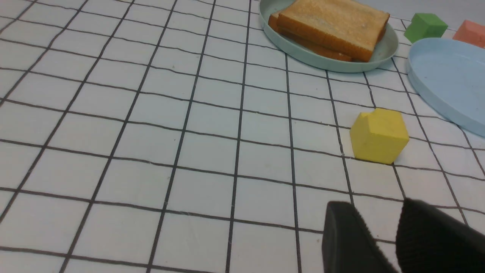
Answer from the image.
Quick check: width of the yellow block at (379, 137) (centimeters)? roughly 5.3 centimeters
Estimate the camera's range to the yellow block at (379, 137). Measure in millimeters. roughly 289 millimeters
